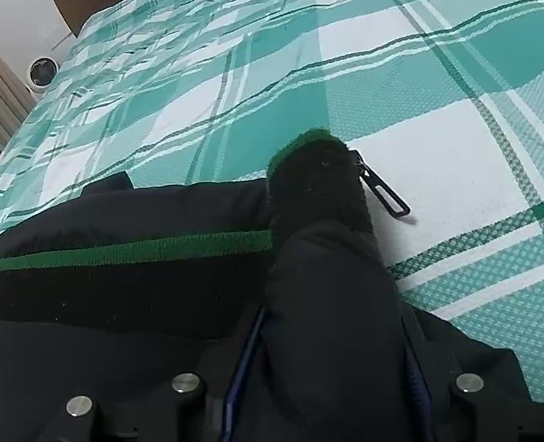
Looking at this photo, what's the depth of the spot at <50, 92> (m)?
1.099 m
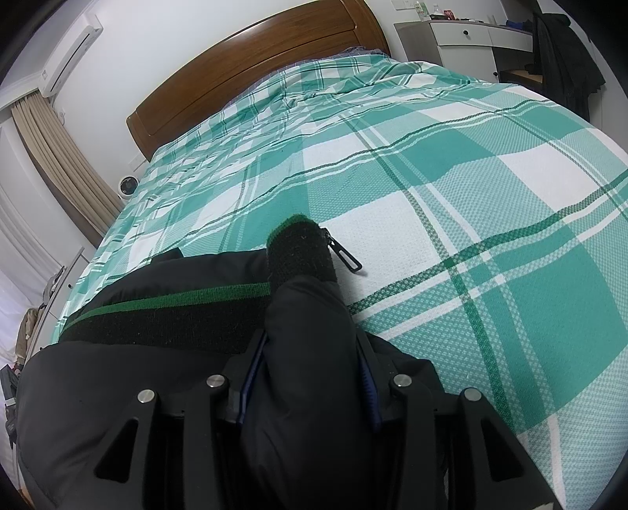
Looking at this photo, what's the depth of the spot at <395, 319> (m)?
0.111 m
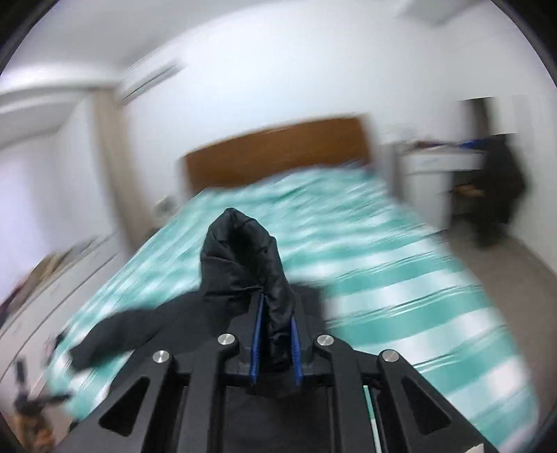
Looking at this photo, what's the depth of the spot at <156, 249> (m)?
1.255 m
